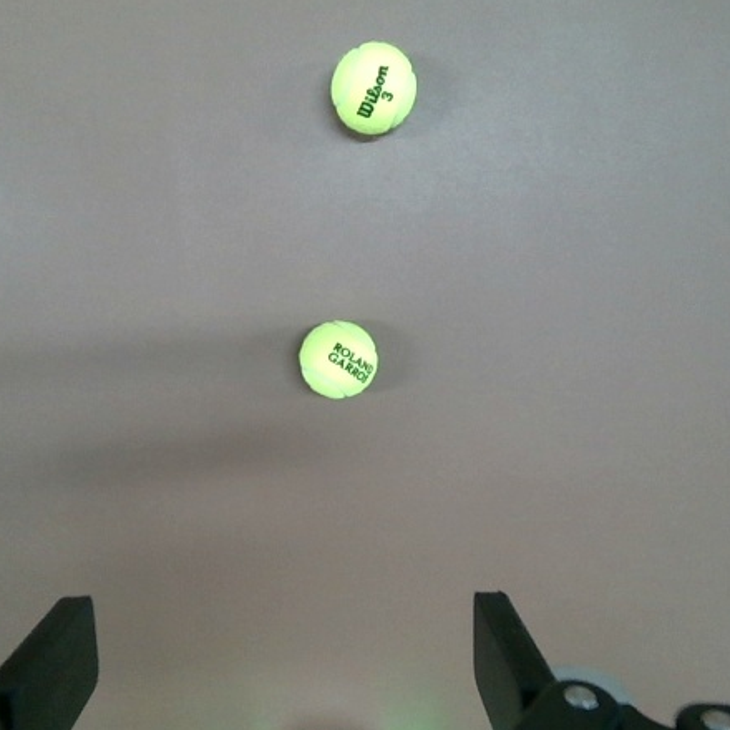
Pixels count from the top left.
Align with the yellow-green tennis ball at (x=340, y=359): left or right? Right
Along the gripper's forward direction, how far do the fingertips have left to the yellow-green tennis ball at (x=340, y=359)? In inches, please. Around 15.3 inches
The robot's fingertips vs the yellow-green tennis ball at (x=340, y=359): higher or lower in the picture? Lower
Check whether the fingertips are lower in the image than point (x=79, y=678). No
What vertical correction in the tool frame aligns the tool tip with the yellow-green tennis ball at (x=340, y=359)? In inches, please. Up 1.0 inches
